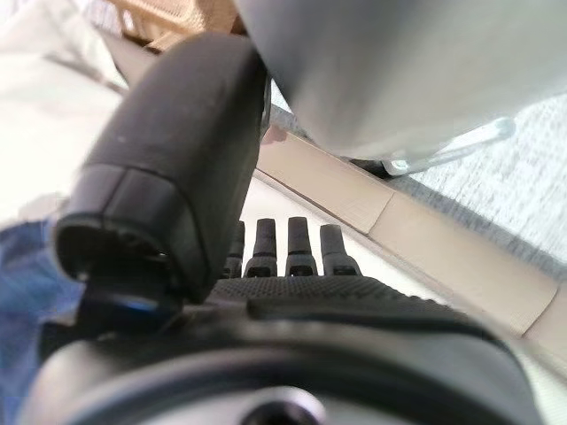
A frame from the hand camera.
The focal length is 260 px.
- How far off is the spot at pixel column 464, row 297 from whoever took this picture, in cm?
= 33
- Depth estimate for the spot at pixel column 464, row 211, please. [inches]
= 20
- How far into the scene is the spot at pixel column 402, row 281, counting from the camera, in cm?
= 33
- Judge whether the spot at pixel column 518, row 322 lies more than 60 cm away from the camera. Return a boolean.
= False
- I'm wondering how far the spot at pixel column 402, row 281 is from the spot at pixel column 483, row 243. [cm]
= 11
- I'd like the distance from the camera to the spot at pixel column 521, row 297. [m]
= 0.32
